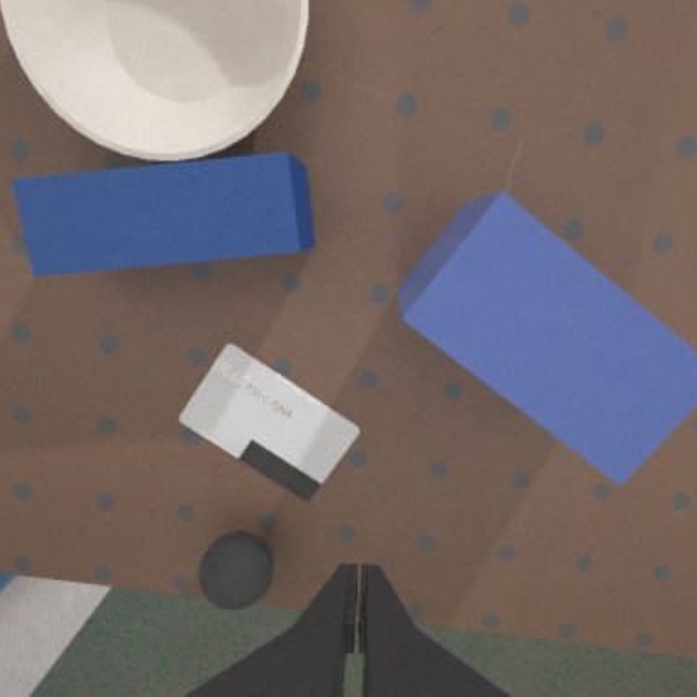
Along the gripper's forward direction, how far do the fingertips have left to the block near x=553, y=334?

3.5 inches

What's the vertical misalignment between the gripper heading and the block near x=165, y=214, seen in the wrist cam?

3.2 inches up

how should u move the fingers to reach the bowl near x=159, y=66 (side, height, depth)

3.9 inches to the left / 5.9 inches up / 6.8 inches forward

